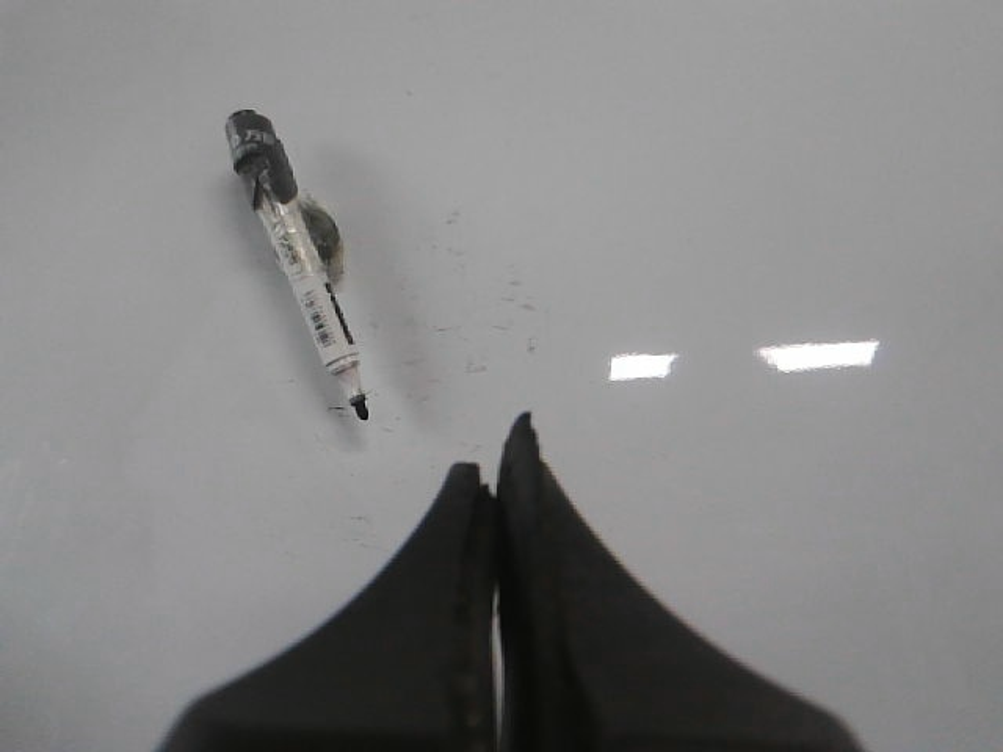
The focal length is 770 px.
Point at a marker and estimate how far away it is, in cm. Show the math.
Position in the image: (301, 231)
Opposite edges: (245, 110), (358, 358)
Span in pixels = sqrt((358 - 245)^2 + (358 - 110)^2) = 273 px
True span: about 11.3 cm
Distance from the camera = focal length * true span / span in pixels = 770 * 11.3 / 273 = 31.9 cm
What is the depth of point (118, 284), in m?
0.348
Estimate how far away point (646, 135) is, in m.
0.337
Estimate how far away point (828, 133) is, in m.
0.330
